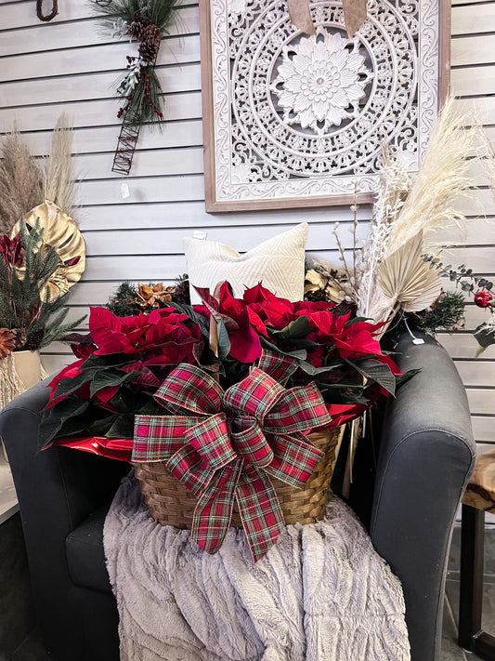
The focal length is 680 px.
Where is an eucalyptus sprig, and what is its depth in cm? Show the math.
Position in the image: (459, 275)
Opposite edges: (422, 257), (490, 289)
Size in pixels = √((490 - 422)² + (289 - 257)²) = 75 px
Physical size ≈ 18.7 cm
Depth = focal length × physical size / size in pixels = 680 × 18.7 / 75 = 169.5 cm
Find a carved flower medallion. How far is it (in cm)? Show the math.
Position in the image: (320, 81)
Opposite edges: (297, 124), (344, 39)
Size in pixels = √((344 - 297)² + (124 - 39)²) = 97 px
Physical size ≈ 28.6 cm
Depth = focal length × physical size / size in pixels = 680 × 28.6 / 97 = 200.5 cm
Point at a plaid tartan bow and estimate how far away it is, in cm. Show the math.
Position in the image: (234, 446)
Opposite edges: (214, 552), (266, 351)
Size in pixels = √((266 - 214)² + (552 - 351)²) = 208 px
Physical size ≈ 36.1 cm
Depth = focal length × physical size / size in pixels = 680 × 36.1 / 208 = 118.0 cm
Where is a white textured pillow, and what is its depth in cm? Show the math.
Position in the image: (250, 265)
Opposite edges: (188, 267), (304, 263)
Size in pixels = √((304 - 188)² + (267 - 263)²) = 116 px
Physical size ≈ 30.7 cm
Depth = focal length × physical size / size in pixels = 680 × 30.7 / 116 = 180.0 cm
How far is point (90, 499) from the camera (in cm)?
147.7
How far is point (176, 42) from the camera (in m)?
2.107
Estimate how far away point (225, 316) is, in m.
1.209
